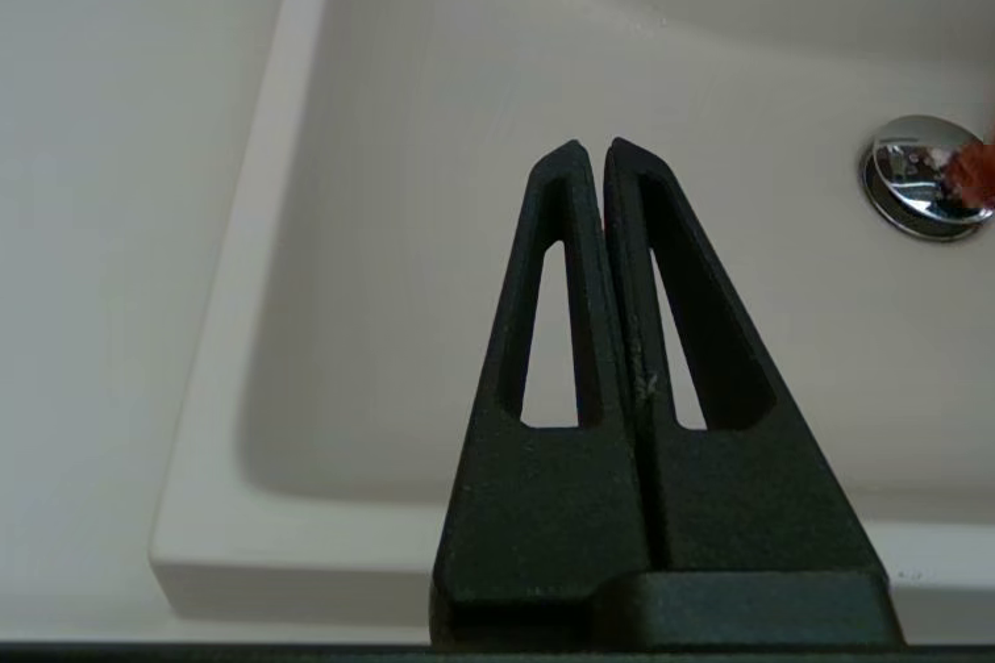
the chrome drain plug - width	68mm
